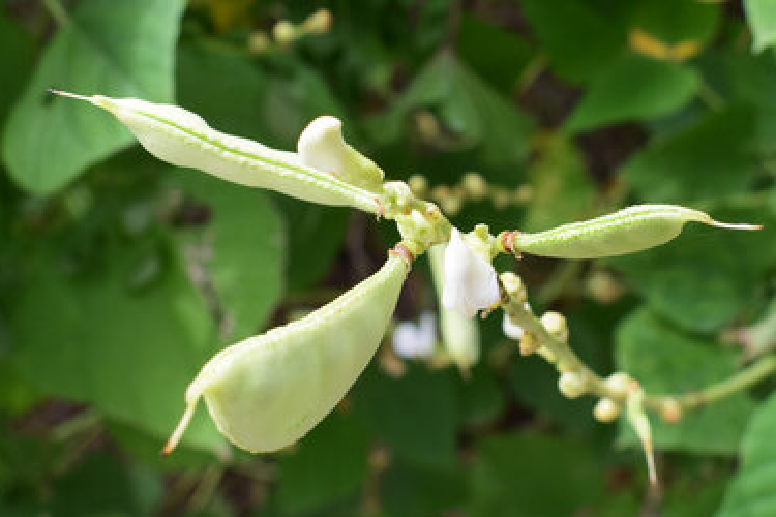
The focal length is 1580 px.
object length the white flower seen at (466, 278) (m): 0.015
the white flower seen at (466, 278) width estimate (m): 0.009
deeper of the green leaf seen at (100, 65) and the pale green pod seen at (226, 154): green leaf
